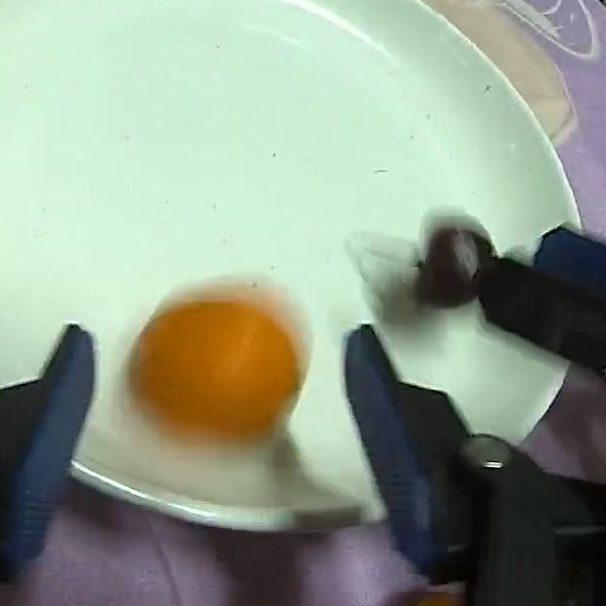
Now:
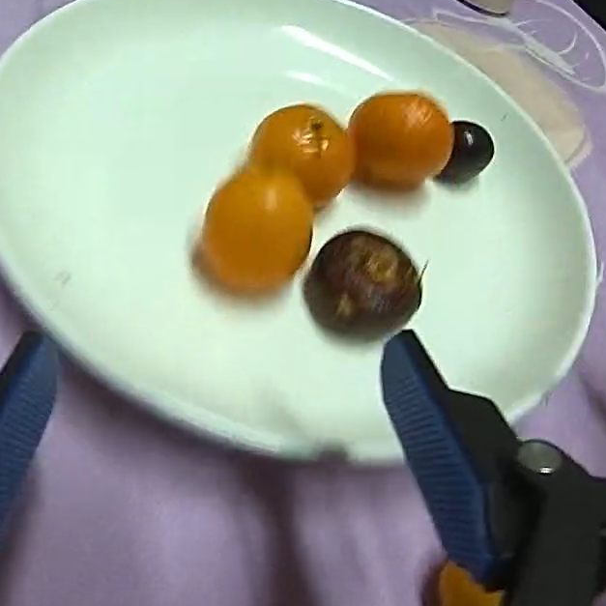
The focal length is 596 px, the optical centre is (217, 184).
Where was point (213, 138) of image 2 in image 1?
[151, 102]
